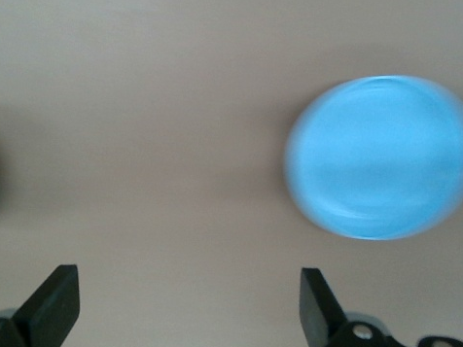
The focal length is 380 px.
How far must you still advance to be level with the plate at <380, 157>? ~29.4 cm.
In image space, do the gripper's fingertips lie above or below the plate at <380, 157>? Below.
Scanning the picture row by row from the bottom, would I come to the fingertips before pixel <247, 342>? No.
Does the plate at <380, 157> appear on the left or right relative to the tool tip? Right.
